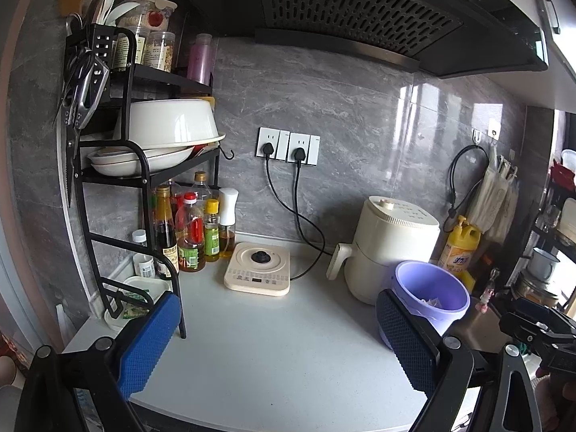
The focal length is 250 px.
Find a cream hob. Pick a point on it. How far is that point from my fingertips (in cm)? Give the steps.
Where the fingertips would meet: at (276, 288), depth ~ 13.1 cm
Cream hob: at (258, 268), depth ~ 67.6 cm
Forward = object depth - fingertip depth = 67.6 - 13.1 = 54.5 cm
Right of the fingertips ~ -5.1 cm
Down from the fingertips ~ 8.7 cm
Total distance = sqrt(forward**2 + right**2 + down**2) = sqrt(54.5**2 + (-5.1)**2 + 8.7**2) = 55.4 cm
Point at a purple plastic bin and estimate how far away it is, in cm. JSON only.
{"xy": [416, 280], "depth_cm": 53.7}
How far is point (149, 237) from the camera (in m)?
0.355
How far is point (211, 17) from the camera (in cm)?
42.0
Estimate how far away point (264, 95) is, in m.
0.629
